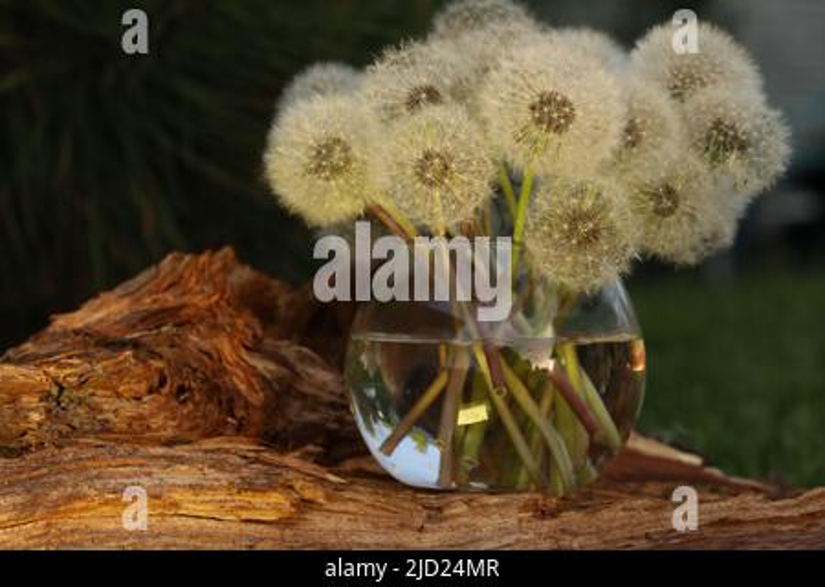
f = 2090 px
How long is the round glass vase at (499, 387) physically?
10.5 centimeters
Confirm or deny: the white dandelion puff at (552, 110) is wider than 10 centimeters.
No
